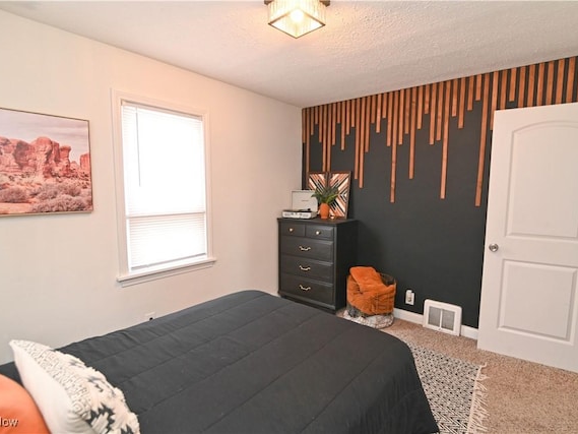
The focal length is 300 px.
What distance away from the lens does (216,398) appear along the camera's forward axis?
3.80ft

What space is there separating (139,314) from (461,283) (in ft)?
9.95

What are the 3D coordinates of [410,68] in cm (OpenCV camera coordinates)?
(107, -130, 264)

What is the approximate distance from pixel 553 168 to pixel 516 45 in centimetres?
99

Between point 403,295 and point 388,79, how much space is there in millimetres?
2273

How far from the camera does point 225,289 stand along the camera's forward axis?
126 inches

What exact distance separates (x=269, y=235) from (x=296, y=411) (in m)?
2.66

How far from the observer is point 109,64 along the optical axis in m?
2.24

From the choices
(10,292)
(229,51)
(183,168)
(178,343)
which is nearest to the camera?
(178,343)

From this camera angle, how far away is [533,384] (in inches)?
87.8

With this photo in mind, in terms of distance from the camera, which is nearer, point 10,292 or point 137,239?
point 10,292

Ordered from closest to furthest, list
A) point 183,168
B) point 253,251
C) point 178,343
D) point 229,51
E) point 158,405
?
point 158,405 → point 178,343 → point 229,51 → point 183,168 → point 253,251

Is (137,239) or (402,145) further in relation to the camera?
(402,145)

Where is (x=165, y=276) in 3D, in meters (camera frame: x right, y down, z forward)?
(-1.12, 0.54, 2.69)

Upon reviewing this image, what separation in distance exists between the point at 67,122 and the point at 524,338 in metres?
3.95

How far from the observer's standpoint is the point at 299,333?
5.52ft

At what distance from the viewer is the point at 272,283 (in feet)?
12.4

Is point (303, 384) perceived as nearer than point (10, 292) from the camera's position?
Yes

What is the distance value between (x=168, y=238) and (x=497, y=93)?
3.27m

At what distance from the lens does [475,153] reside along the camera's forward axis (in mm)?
2867

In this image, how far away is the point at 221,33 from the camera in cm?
203

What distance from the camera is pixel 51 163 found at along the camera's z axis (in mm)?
1988

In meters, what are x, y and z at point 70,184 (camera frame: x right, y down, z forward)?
(-1.54, -0.23, 2.10)
